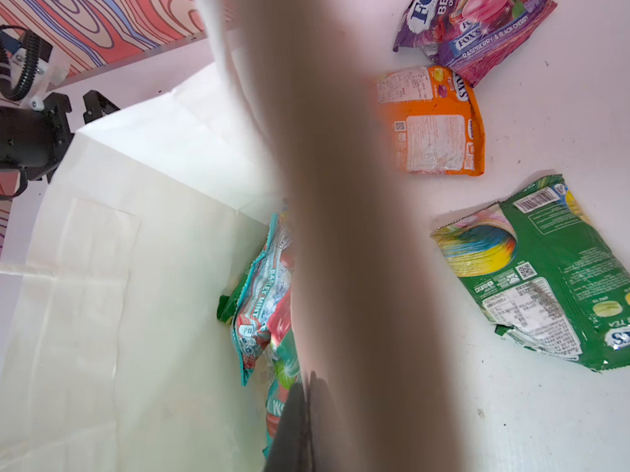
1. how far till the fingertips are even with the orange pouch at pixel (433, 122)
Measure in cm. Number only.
28.0
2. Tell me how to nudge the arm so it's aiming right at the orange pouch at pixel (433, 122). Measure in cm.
right 14.6 / up 3.0
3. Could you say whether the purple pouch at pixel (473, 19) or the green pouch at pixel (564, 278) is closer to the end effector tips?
green pouch
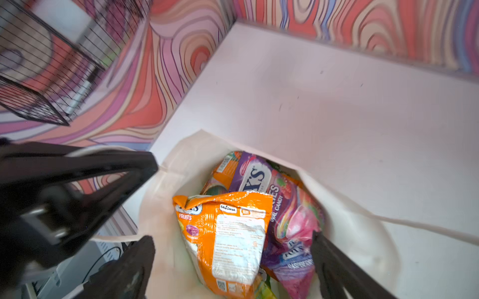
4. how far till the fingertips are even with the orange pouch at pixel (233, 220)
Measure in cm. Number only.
7.5
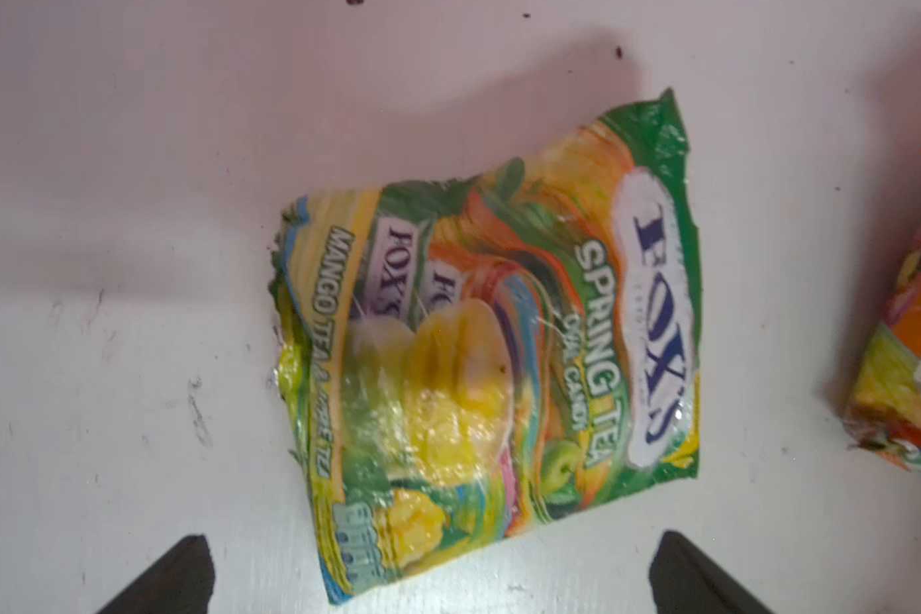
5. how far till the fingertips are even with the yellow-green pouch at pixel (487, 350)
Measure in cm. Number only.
4.3
